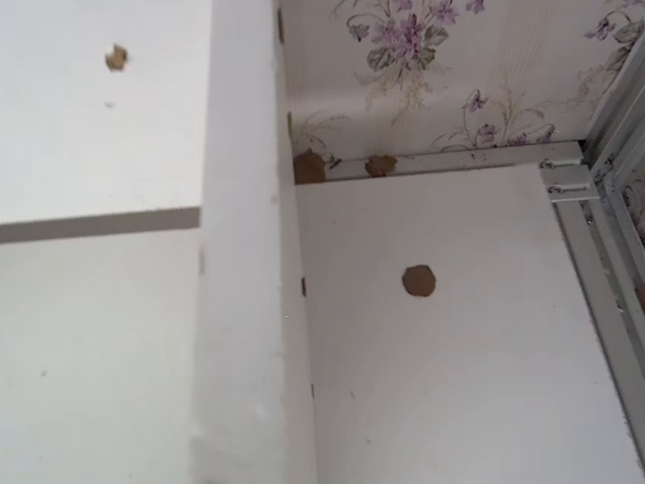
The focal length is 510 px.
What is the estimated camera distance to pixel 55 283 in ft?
0.565

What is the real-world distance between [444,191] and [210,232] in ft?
1.543

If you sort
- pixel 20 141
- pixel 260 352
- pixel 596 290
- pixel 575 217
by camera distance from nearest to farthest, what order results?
1. pixel 260 352
2. pixel 20 141
3. pixel 596 290
4. pixel 575 217

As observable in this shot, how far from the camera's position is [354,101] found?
0.518 m

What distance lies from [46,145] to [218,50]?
0.245 ft

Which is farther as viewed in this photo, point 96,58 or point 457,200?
point 457,200

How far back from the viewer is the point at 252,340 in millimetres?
69

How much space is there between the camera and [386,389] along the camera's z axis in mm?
423

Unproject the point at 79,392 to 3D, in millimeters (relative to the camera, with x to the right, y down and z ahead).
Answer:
(-79, 46, 154)

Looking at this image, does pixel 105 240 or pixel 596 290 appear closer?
pixel 105 240

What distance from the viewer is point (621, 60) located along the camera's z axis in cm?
51.1

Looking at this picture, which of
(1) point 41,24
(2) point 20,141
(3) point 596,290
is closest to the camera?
(1) point 41,24

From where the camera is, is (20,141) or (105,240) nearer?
(20,141)

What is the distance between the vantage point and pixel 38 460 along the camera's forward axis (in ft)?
0.473

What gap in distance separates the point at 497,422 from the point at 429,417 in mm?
51

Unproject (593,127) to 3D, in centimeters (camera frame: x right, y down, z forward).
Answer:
(27.4, -10.8, 57.1)

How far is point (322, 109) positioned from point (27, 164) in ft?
1.313

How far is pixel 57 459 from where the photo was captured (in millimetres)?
144

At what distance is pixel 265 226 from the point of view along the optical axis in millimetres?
77

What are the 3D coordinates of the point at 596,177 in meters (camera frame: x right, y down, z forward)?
(0.280, -0.061, 0.576)

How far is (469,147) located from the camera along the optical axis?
580 millimetres

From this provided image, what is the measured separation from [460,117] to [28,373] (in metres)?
0.483

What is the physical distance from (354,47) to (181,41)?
37.6cm
